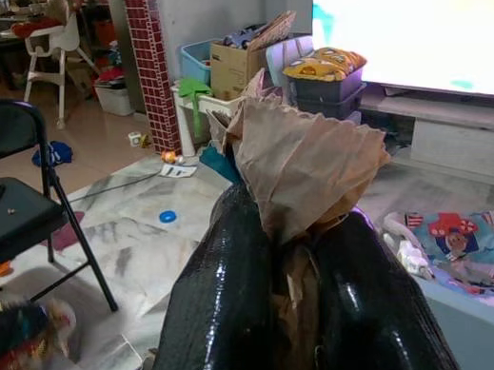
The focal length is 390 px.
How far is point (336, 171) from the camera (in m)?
0.067
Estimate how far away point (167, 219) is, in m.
1.635
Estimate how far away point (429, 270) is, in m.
0.834
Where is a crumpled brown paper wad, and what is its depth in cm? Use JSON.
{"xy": [305, 164], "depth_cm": 6.8}
